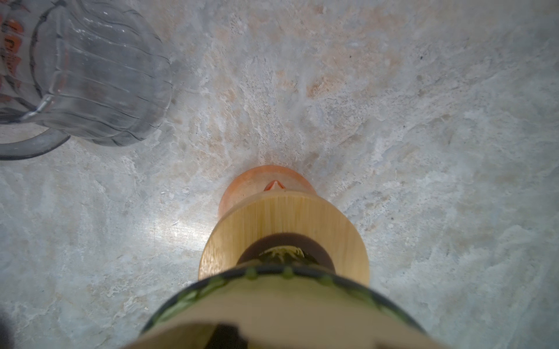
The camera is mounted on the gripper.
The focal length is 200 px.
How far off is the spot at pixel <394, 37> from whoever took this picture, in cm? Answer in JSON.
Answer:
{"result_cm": 17.9}
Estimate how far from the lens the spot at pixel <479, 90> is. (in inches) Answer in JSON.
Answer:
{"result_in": 7.4}
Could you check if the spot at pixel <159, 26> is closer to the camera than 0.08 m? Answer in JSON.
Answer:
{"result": false}
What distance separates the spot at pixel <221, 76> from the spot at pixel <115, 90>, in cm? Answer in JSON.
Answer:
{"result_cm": 8.6}
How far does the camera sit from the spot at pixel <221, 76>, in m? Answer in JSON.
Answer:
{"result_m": 0.185}
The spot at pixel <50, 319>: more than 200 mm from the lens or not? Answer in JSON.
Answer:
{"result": true}
